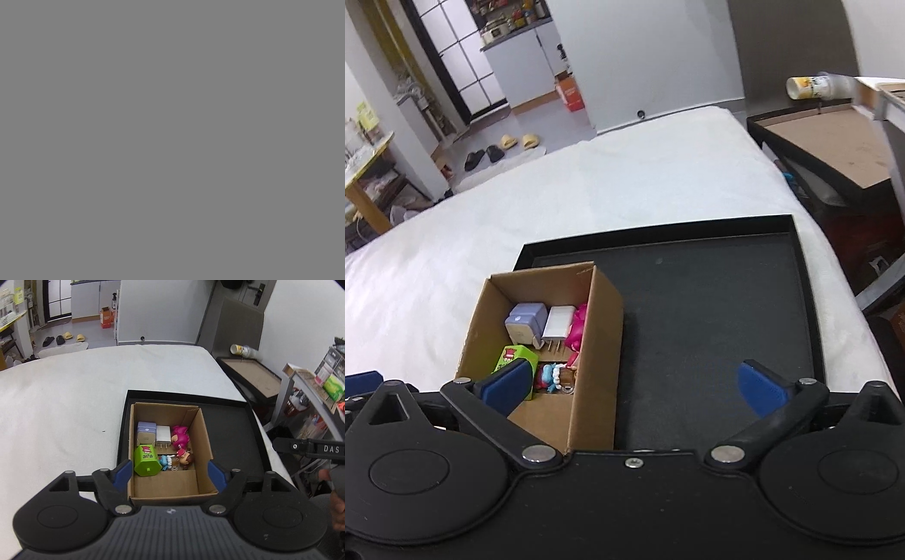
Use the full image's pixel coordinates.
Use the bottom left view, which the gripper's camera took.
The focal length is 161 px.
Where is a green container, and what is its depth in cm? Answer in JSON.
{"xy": [145, 460], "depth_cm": 30.5}
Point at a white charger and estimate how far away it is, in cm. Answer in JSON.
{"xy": [163, 438], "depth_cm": 38.1}
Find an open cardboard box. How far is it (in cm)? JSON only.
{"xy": [204, 444], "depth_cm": 33.2}
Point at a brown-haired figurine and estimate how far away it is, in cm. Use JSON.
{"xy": [187, 459], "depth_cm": 35.3}
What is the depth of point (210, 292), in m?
1.247
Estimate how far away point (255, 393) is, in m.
0.641
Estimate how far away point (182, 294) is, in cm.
124.8
